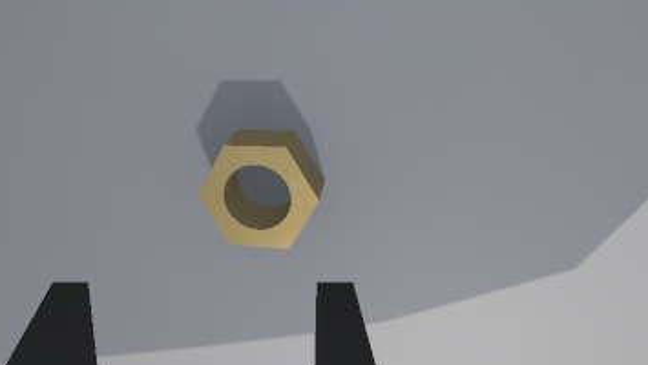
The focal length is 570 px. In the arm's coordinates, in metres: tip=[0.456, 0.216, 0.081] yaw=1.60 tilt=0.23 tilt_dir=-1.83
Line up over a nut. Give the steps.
Nut: pixel (249, 214)
Spot straight below the gripper: (281, 174)
Error right in the image ≈ -0.008 m
Error up in the image ≈ -0.011 m
Image right, in the arm's axes = (cos(yaw), sin(yaw)) = (cos(1.60), sin(1.60)) = (-0.029, 1.000)
Image up, in the arm's axes = (-sin(yaw), cos(yaw)) = (-1.000, -0.029)
Move = error right × image right + error up × image up = -0.008 × (-0.029, 1.000) + (-0.011) × (-1.000, -0.029) = (0.011, -0.008) m
Target = tip + move = (0.456, 0.216) + (0.011, -0.008) = (0.467, 0.208) m
Length of the move = √(0.011² + (-0.008)²) = 0.014 m
Lined up already (within 0.02 m)? 0.014 < 0.02, so yes
